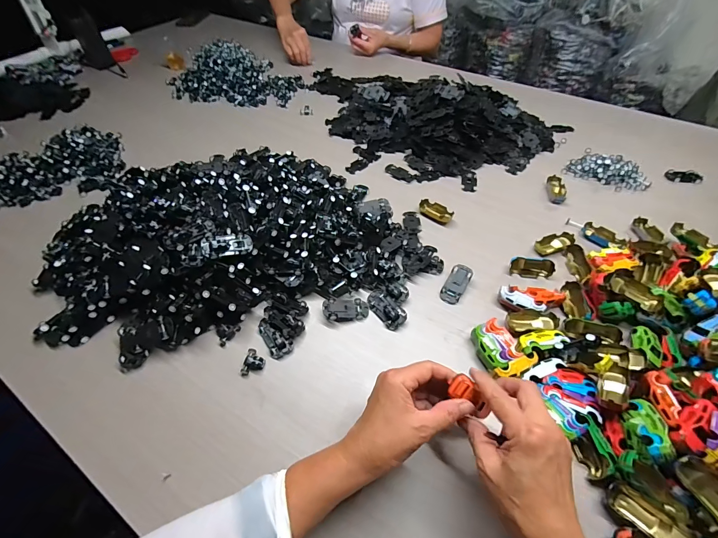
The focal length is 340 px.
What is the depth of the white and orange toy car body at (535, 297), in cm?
48.1
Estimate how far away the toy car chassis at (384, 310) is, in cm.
48.4
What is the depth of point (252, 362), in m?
0.429
